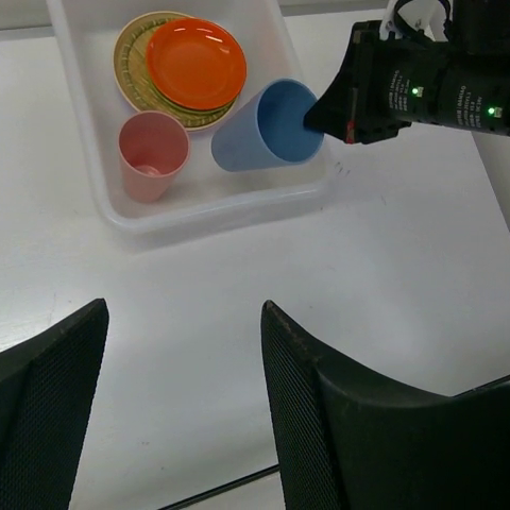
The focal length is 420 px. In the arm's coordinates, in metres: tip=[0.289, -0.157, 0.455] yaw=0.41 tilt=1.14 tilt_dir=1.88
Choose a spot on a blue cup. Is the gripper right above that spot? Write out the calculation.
Blue cup: at (279, 111)
Where the gripper would land: (123, 349)
Offset right in the picture ≈ 0.153 m
Offset up in the picture ≈ 0.262 m
Picture right, in the arm's axes = (cos(yaw), sin(yaw)) = (cos(0.41), sin(0.41)) = (0.917, 0.399)
Picture up, in the arm's axes = (-sin(yaw), cos(yaw)) = (-0.399, 0.917)
Move = offset right · picture right + offset up · picture up = 0.153 · (0.917, 0.399) + 0.262 · (-0.399, 0.917) = (0.036, 0.301) m
Target = tip + move = (0.289, -0.157) + (0.036, 0.301) = (0.325, 0.144) m
Length of the move = √(0.036² + 0.301²) = 0.303 m
Lined up (within 0.02 m)? 0.303 ≥ 0.02, so no
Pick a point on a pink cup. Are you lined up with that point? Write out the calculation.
Pink cup: at (152, 140)
Where the gripper would land: (123, 349)
Offset right in the picture ≈ 0.020 m
Offset up in the picture ≈ 0.267 m
Picture right, in the arm's axes = (cos(yaw), sin(yaw)) = (cos(0.41), sin(0.41)) = (0.917, 0.399)
Picture up, in the arm's axes = (-sin(yaw), cos(yaw)) = (-0.399, 0.917)
Move = offset right · picture right + offset up · picture up = 0.020 · (0.917, 0.399) + 0.267 · (-0.399, 0.917) = (-0.088, 0.253) m
Target = tip + move = (0.289, -0.157) + (-0.088, 0.253) = (0.201, 0.096) m
Length of the move = √((-0.088)² + 0.253²) = 0.268 m
Lined up (within 0.02 m)? 0.268 ≥ 0.02, so no
